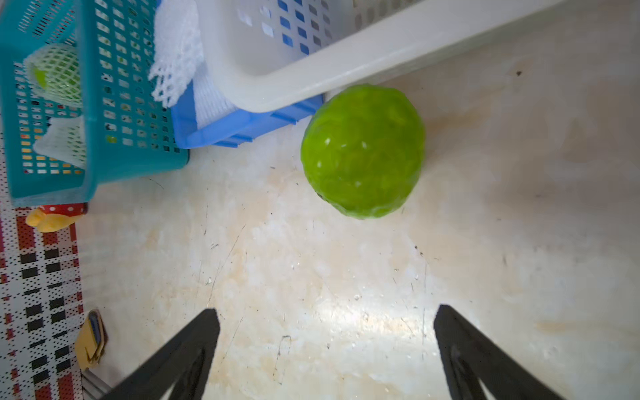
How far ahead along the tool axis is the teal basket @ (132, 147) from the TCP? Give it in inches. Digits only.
6.2
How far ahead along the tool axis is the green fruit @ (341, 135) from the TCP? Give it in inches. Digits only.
2.1
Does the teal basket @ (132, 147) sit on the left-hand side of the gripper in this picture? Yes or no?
yes
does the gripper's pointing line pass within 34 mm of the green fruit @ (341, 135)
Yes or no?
no
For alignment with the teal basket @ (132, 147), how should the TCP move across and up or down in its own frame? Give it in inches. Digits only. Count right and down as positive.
[-7.6, -1.1]
